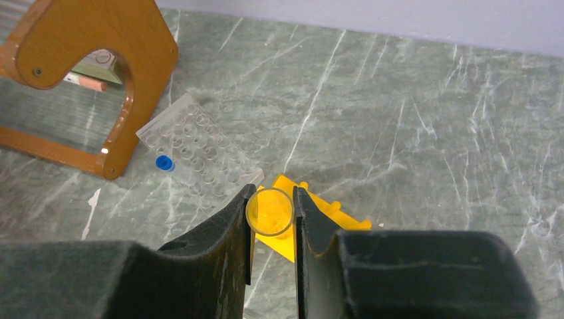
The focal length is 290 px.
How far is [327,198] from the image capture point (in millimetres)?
342

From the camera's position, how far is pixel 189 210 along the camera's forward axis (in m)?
0.334

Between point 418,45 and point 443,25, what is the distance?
1.50 inches

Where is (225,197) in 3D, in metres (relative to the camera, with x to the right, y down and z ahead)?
(-0.072, 0.046, 0.338)

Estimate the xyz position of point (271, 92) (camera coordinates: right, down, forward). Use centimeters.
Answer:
(-2.1, -8.7, 38.2)

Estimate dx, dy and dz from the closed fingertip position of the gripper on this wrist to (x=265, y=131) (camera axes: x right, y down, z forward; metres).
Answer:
(-0.022, -0.053, 0.216)

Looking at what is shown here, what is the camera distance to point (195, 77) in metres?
0.386

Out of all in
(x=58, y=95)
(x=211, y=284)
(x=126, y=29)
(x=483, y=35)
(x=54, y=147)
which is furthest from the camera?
(x=483, y=35)

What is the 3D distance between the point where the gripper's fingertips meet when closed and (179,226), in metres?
0.222

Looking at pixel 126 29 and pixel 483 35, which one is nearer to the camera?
pixel 126 29

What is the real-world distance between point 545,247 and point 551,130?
0.155m

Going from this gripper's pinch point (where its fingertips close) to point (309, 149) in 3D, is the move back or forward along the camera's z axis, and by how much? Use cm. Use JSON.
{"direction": "forward", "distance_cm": 21.1}

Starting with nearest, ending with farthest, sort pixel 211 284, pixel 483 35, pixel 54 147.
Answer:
pixel 211 284 < pixel 54 147 < pixel 483 35

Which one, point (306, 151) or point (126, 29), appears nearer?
point (126, 29)

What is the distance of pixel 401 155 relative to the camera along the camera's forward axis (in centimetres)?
36.1

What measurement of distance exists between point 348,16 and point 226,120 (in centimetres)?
22.1

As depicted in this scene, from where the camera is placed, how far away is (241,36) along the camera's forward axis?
408 mm

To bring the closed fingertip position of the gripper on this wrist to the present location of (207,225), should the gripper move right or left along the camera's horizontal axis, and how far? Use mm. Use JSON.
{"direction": "left", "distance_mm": 20}

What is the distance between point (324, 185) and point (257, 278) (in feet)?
0.423

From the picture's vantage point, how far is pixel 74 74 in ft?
1.154

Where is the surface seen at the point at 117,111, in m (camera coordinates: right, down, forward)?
(-0.213, -0.059, 0.360)

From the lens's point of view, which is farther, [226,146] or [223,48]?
[223,48]

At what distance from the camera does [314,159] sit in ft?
1.168

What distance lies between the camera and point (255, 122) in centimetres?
36.9

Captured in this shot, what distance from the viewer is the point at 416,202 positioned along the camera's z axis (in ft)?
1.128

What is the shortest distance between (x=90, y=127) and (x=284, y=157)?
0.788 feet

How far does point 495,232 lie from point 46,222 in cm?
51.8
